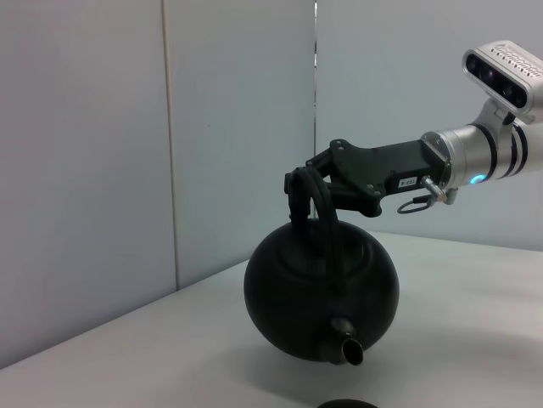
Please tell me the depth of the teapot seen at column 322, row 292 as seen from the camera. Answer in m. It's roughly 0.384 meters from the lens.
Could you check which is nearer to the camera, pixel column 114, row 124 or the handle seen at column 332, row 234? The handle seen at column 332, row 234, it seems.
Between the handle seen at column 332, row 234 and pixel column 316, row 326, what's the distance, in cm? About 6.9 centimeters.
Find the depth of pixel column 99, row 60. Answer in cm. I'd estimate 53.7 centimeters.
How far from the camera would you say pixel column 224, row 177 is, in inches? I'd say 28.9 inches.
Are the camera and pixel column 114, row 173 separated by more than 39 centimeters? yes
